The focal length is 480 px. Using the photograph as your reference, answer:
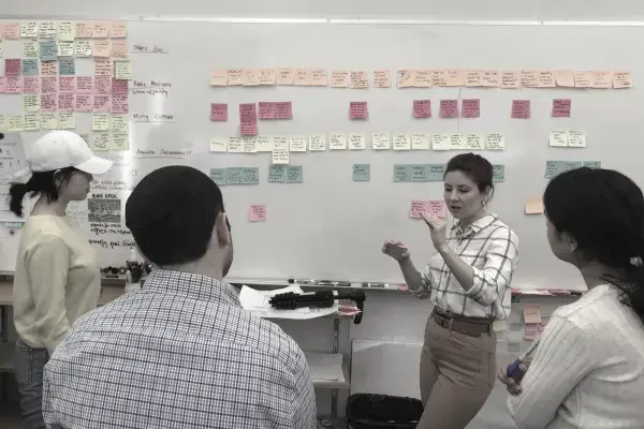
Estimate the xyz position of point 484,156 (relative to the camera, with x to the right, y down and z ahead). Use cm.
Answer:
(87, -31, 259)

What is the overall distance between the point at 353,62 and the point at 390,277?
1.18m

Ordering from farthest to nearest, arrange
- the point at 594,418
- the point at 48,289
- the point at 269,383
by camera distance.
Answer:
the point at 48,289
the point at 594,418
the point at 269,383

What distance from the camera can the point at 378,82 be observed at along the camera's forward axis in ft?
8.45

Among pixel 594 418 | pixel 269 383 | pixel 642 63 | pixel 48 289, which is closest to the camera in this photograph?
pixel 269 383

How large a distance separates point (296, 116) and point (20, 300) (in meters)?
1.54

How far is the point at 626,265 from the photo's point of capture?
3.44 feet

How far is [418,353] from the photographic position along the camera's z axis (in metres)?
2.72

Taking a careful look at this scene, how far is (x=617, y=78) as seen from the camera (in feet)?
8.29

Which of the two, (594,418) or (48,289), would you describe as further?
(48,289)

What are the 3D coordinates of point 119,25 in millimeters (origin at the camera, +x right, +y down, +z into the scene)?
(-1097, -1027, 2629)

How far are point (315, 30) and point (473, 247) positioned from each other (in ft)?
4.77

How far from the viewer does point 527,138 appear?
257 centimetres

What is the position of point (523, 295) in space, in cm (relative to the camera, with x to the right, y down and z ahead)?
(109, 44, 264)

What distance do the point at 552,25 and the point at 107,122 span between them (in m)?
2.43

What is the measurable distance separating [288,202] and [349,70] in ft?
2.56

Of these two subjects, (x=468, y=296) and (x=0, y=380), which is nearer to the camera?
(x=468, y=296)

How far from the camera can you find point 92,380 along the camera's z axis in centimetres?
83

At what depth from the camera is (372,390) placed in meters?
2.77

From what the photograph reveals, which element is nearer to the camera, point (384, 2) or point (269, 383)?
point (269, 383)

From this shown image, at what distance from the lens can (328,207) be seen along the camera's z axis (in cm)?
265

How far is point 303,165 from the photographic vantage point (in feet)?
8.64

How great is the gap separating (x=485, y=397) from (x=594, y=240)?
105 cm
